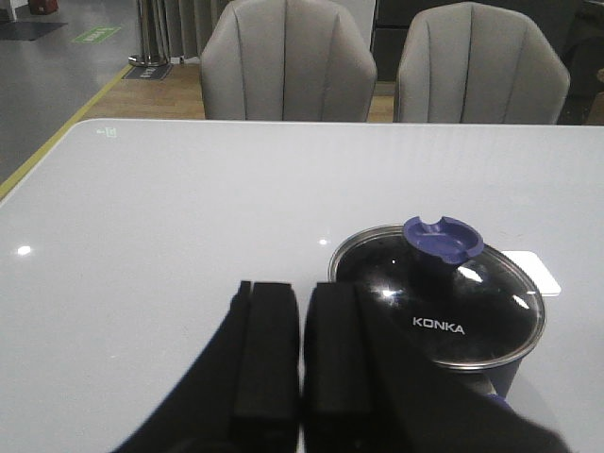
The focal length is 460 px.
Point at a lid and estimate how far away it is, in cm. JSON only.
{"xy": [475, 316], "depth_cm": 34.1}
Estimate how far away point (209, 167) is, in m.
0.733
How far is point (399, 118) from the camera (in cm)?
128.1
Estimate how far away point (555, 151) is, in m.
0.847
